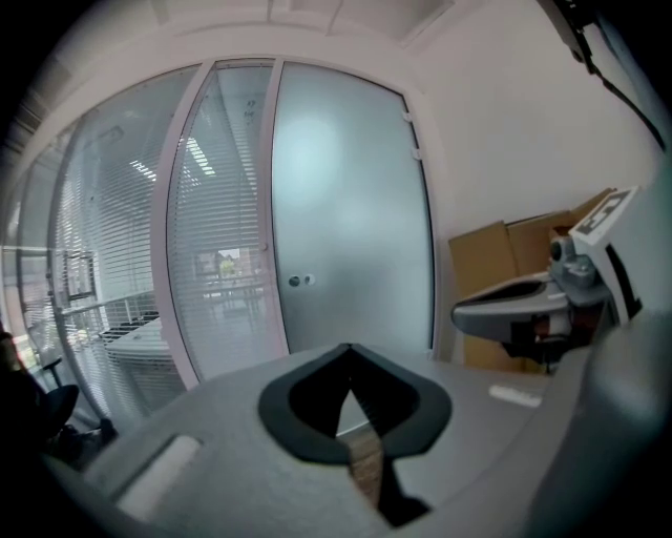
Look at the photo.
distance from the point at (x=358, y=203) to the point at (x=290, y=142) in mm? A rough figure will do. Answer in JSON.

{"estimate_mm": 403}

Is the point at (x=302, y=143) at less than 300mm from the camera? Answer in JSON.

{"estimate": false}

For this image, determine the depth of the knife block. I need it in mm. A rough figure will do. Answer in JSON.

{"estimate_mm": null}

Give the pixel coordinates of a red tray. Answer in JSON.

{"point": null}

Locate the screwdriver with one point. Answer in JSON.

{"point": null}

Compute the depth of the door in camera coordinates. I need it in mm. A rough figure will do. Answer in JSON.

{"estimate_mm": 661}

